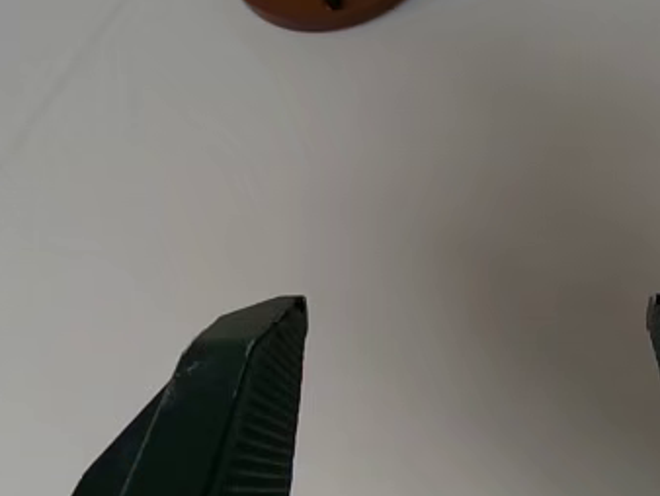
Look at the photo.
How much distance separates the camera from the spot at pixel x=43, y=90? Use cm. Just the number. 38.5
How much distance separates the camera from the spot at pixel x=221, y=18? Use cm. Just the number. 35.4
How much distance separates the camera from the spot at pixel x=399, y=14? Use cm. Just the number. 31.7
